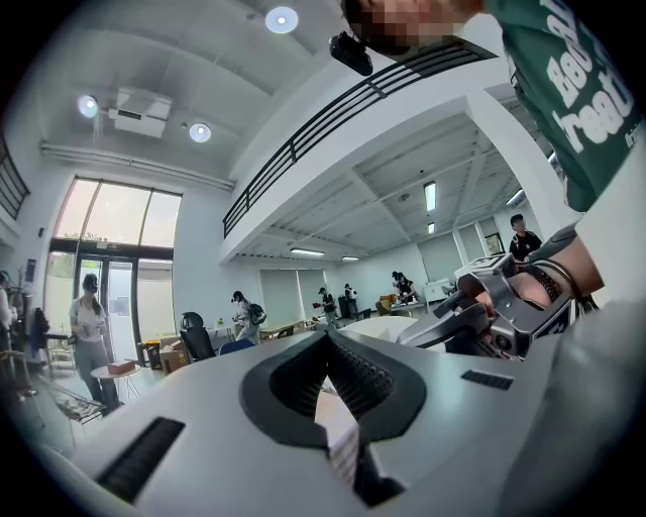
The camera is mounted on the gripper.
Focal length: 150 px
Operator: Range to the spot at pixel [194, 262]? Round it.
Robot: 297 centimetres.
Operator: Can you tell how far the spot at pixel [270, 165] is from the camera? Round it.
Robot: 246 centimetres.
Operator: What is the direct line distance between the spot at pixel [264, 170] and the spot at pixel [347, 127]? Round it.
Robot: 185 centimetres.
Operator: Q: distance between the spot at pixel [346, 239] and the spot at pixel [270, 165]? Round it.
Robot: 288 centimetres.
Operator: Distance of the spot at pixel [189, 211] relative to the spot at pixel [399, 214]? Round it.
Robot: 529 centimetres.
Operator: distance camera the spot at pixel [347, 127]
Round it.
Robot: 131 centimetres.
